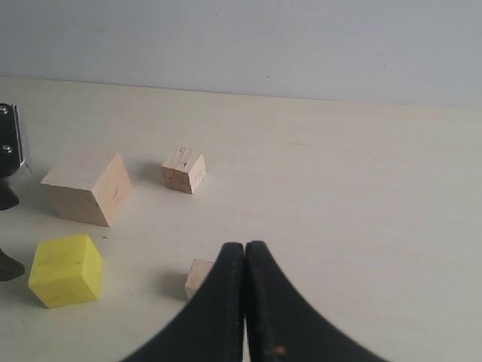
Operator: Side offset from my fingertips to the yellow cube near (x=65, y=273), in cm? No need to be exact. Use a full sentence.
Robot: Laterally, the yellow cube near (x=65, y=273) lies away from the gripper tips by 20 cm to the left.
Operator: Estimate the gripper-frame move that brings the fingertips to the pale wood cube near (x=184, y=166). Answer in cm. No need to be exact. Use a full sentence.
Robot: Measured from the fingertips in the tool frame, the pale wood cube near (x=184, y=166) lies 8 cm to the left, 12 cm down and 42 cm forward.
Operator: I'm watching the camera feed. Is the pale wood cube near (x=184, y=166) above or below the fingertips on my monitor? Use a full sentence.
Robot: In the shot, the pale wood cube near (x=184, y=166) is above the fingertips.
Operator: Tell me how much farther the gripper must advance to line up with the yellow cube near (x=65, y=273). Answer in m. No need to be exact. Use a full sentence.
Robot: In the gripper's forward direction, the gap from the tips to the yellow cube near (x=65, y=273) measures 0.26 m.
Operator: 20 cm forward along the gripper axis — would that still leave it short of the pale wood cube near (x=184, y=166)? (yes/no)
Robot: Yes.
